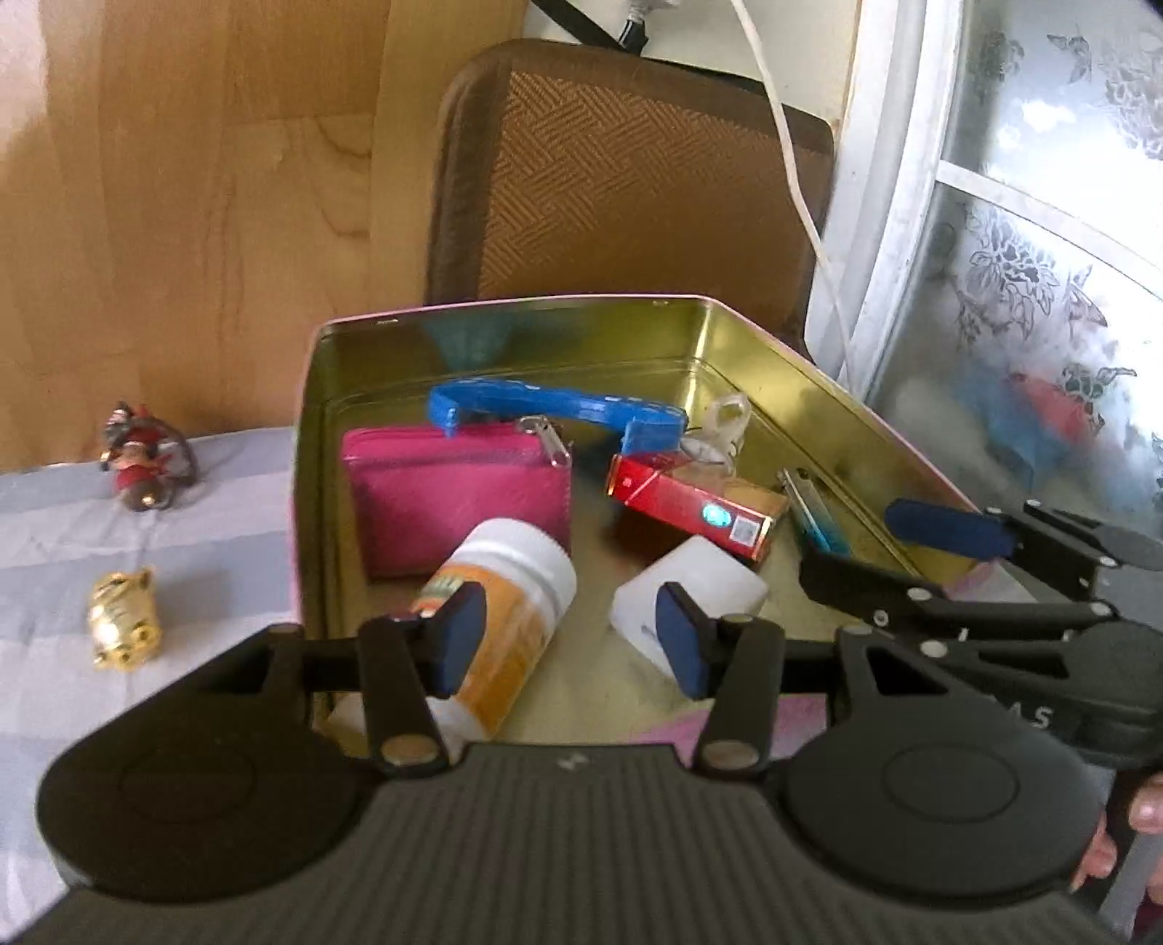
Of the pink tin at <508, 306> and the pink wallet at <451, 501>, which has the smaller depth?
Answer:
the pink wallet
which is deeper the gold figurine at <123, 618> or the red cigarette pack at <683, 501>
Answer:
the red cigarette pack
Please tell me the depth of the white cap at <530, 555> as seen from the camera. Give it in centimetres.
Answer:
approx. 19.4 cm
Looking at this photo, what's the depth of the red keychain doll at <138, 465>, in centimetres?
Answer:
approx. 24.9 cm
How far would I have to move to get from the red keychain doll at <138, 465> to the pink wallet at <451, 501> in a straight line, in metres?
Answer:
approx. 0.216 m
